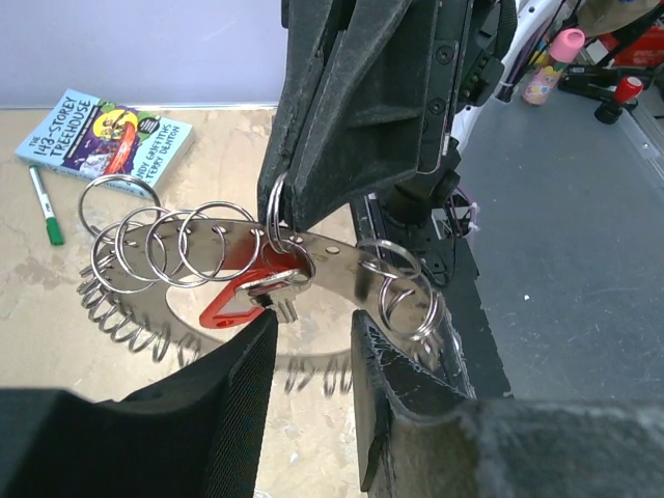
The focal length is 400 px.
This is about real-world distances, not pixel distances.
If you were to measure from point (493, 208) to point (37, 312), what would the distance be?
1.974ft

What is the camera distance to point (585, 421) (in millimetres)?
31

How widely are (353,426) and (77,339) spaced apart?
31.4 centimetres

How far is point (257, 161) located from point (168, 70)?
0.721 feet

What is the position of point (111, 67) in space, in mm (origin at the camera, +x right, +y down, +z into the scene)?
(-351, -287, 621)

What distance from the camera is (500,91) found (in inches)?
28.20

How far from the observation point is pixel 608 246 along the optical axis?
58.5 cm

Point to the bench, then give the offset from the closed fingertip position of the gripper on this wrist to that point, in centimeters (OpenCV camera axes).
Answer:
[42, 302], offset (-32.7, 3.2, 30.5)

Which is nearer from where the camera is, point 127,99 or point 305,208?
point 305,208

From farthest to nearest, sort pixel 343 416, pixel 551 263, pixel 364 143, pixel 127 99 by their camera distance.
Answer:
pixel 127 99 → pixel 551 263 → pixel 343 416 → pixel 364 143

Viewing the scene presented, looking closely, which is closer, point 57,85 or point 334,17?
point 334,17

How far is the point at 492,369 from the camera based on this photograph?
1.530 ft

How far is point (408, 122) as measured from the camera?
152 mm

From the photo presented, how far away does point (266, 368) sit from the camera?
0.426 ft

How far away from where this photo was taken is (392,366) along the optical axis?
0.091 meters

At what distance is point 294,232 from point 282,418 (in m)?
0.360

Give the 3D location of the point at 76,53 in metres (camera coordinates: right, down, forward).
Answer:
(-0.389, -0.297, 0.595)

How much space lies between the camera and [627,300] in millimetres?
538
